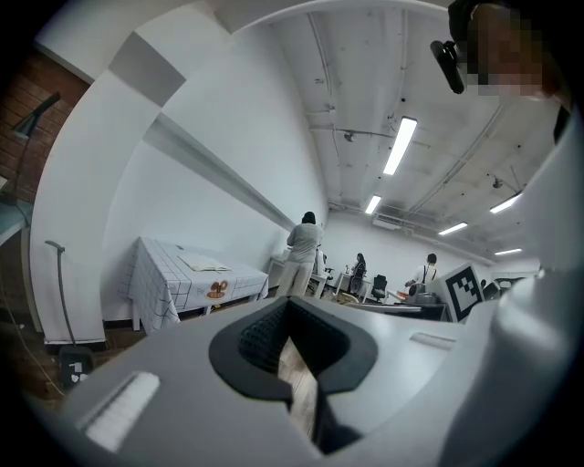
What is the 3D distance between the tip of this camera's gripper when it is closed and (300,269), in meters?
1.812

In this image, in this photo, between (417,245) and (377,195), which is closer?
(377,195)

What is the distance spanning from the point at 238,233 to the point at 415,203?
4.712 meters

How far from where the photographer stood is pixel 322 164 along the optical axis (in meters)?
3.028

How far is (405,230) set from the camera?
422.2 cm

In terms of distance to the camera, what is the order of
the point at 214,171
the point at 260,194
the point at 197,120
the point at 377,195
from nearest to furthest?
the point at 197,120 < the point at 214,171 < the point at 260,194 < the point at 377,195

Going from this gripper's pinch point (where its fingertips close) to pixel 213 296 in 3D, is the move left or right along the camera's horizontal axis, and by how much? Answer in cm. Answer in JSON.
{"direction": "left", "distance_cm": 41.0}

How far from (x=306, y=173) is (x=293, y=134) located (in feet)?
2.692

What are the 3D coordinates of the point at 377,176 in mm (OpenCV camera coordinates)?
(2119, -1346, 2913)

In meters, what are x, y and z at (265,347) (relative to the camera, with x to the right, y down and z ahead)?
(-0.016, 0.073, 0.070)

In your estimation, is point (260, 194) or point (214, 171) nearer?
point (214, 171)

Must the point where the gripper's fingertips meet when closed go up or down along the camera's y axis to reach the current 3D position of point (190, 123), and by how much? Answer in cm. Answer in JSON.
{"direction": "up", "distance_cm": 71.5}

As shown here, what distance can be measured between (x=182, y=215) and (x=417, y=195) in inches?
187.21

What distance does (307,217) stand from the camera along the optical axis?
198.7 cm

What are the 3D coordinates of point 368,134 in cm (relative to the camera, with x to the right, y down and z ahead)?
(118.7, -148.6, 168.6)

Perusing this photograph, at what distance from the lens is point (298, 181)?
2.208m

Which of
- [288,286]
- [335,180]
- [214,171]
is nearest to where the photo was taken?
[214,171]

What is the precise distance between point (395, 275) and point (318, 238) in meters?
4.512

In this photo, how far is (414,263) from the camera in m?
4.134

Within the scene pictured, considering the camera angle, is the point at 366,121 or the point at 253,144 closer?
the point at 253,144

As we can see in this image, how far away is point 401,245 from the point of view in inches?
173.83

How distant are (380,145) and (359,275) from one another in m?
3.280

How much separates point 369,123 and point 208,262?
2624 mm

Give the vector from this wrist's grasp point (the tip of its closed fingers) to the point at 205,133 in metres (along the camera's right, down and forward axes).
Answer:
(-0.573, -0.708, 0.609)

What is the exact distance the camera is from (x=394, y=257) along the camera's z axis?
4.404 m

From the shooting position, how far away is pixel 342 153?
103.98 inches

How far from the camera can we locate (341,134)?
2.142m
